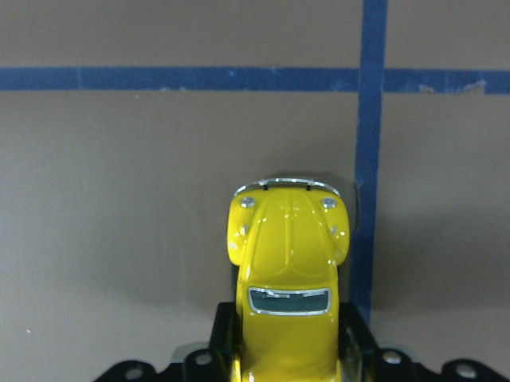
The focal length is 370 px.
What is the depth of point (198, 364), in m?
0.109
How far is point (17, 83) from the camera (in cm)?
15.6
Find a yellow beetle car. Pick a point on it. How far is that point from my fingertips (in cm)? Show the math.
Where the fingertips would meet: pixel (285, 324), depth ≈ 16.0 cm
Yellow beetle car: pixel (288, 230), depth ≈ 13.4 cm
Forward = object depth - fingertip depth = 13.4 - 16.0 = -2.6 cm
Right of the fingertips ≈ -0.1 cm
Down from the fingertips ≈ -4.4 cm
Straight-line distance = √(forward² + right² + down²) = √((-2.6)² + (-0.1)² + (-4.4)²) = 5.1 cm
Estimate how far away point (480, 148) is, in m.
0.156
